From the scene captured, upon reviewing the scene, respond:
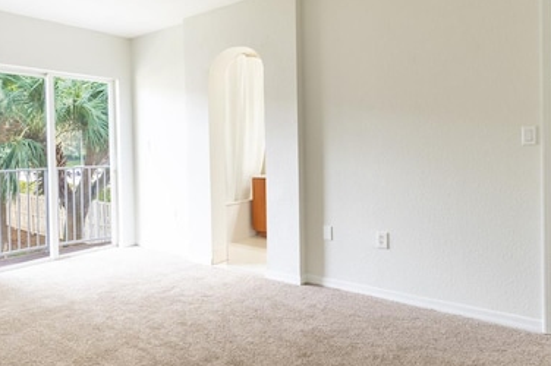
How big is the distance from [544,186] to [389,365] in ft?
4.67

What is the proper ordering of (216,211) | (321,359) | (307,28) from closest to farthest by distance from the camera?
1. (321,359)
2. (307,28)
3. (216,211)

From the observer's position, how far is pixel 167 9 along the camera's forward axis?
13.0 feet

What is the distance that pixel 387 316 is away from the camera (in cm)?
298

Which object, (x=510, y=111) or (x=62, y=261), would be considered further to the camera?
(x=62, y=261)

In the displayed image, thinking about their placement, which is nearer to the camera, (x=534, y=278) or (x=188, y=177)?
(x=534, y=278)

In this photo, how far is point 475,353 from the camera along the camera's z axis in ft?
8.12

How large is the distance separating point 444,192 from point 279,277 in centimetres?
160

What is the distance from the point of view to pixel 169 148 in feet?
15.6

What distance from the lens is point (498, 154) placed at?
278 centimetres

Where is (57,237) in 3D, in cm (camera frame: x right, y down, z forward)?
(-238, 59, 451)

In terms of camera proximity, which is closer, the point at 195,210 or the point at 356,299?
the point at 356,299

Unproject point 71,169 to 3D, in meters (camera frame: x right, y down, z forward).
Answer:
(-2.34, -0.17, 4.68)

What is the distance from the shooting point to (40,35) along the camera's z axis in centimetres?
416

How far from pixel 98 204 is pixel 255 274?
2311 mm

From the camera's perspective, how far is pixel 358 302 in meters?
3.25

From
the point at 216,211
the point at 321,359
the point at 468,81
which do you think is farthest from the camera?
the point at 216,211

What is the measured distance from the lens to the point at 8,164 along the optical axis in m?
4.22

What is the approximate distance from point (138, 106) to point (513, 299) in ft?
13.9

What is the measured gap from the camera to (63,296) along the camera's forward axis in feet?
11.1

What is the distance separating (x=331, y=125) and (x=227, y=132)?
6.58 ft

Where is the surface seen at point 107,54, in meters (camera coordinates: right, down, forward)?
(-1.99, -1.52, 4.78)

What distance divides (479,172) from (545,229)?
49 centimetres
